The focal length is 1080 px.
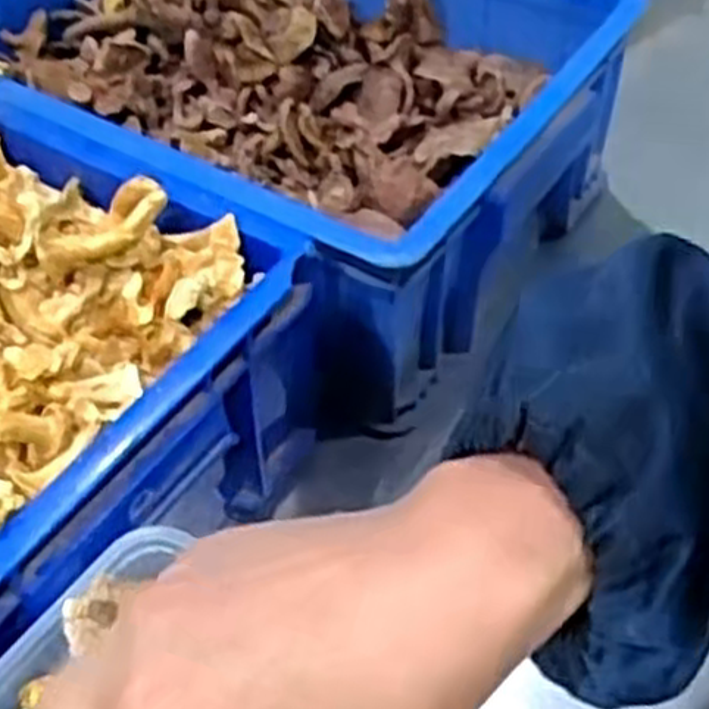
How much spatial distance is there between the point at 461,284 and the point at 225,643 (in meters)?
0.318

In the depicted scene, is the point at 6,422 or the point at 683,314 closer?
the point at 683,314

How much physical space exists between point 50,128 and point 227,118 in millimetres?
129

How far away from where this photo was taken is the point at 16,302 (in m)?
0.443

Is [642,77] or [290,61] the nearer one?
[290,61]

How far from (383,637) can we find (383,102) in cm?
44.5

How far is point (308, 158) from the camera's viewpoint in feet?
2.058

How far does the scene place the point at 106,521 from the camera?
1.276ft

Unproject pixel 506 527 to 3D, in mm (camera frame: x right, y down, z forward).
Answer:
(35, 40, 251)

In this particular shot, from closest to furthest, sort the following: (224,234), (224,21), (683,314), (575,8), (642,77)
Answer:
(683,314), (224,234), (575,8), (224,21), (642,77)

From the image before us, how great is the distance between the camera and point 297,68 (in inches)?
26.09

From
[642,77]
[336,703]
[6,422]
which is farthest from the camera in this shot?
[642,77]

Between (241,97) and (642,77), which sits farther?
(642,77)

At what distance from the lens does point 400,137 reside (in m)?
0.624

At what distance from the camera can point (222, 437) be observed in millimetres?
431

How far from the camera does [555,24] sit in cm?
61.7

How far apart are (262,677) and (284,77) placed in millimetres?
491

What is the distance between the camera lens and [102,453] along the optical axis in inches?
15.25

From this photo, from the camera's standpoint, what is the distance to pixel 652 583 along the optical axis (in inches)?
9.87

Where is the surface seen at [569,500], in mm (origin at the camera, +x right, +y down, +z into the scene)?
(51, 34, 257)

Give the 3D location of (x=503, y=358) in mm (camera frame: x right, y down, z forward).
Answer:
(41, 1, 295)

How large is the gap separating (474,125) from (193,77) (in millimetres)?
189

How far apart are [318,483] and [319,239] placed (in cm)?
13.2
